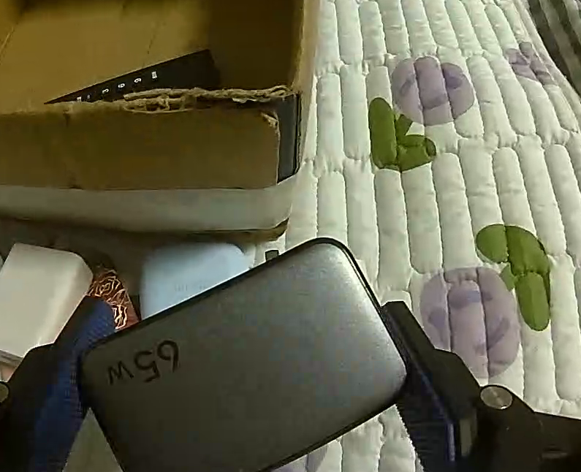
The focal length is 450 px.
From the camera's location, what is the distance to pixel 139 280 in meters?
0.200

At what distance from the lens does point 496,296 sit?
0.178m

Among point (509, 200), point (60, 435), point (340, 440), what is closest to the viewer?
point (60, 435)

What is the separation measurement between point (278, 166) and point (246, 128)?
0.025 m

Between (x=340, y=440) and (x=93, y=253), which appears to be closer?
(x=340, y=440)

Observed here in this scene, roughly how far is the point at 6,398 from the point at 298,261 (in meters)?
0.065

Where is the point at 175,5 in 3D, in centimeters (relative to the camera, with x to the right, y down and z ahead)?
(-7.6, -15.5, 26.8)

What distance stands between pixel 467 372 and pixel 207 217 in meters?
0.120

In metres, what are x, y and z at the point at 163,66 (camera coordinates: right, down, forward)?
(-0.067, -0.090, 0.221)

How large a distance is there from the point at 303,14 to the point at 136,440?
0.393 ft

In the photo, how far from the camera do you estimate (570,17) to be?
9.17 inches

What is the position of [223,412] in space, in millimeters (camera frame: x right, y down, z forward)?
(-13, 36, 86)

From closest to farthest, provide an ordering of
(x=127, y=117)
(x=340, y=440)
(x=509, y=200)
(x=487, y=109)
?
1. (x=127, y=117)
2. (x=340, y=440)
3. (x=509, y=200)
4. (x=487, y=109)

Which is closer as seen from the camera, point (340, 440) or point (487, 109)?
point (340, 440)

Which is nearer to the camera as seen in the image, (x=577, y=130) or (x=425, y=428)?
(x=425, y=428)

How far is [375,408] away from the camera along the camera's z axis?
0.295 ft

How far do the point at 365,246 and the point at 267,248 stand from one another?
45mm

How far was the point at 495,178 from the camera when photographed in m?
0.200

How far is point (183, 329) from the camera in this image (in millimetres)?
89

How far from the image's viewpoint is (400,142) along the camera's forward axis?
0.724ft

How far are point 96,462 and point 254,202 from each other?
125 millimetres

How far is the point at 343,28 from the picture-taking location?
0.844 ft

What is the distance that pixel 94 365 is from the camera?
85 millimetres
